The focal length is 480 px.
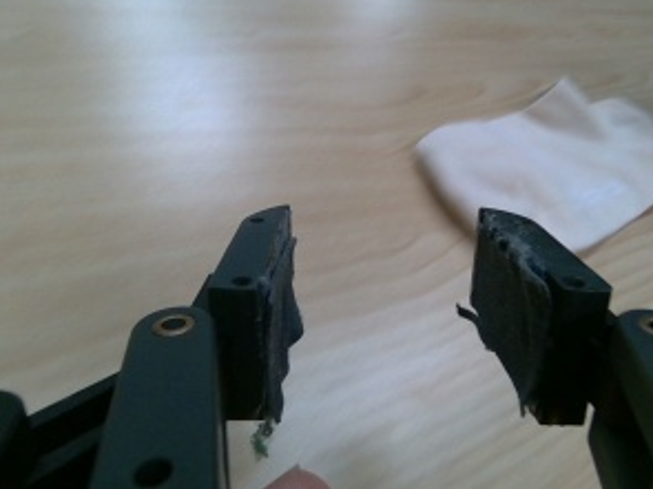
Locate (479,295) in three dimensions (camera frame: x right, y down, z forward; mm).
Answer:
(33, 11, 104)

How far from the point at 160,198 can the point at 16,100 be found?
0.073 meters

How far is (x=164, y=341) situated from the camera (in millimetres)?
68

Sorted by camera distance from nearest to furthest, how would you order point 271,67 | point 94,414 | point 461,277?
point 94,414
point 461,277
point 271,67

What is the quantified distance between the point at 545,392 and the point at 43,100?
198 mm

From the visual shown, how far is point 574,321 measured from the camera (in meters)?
0.073

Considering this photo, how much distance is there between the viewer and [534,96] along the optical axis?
0.284m

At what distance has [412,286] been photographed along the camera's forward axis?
0.167 meters

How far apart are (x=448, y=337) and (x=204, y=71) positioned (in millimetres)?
160

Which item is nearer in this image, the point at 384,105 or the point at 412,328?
the point at 412,328

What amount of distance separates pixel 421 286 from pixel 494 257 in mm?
74

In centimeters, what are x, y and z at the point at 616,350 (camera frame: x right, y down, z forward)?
(4.2, 1.5, 6.9)

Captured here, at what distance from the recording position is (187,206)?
16.8cm

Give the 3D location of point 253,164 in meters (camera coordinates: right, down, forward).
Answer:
(-0.028, -0.031, 0.189)

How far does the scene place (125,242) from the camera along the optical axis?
0.152 m

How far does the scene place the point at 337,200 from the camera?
0.186m

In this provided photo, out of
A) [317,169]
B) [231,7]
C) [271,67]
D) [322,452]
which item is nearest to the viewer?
[322,452]

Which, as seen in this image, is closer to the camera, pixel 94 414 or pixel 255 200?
pixel 94 414

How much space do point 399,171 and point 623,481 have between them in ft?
0.509

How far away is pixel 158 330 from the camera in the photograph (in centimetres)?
7.1

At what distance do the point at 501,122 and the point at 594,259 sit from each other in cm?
8.4

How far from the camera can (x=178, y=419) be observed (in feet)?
0.180

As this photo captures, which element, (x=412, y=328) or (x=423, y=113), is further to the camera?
(x=423, y=113)
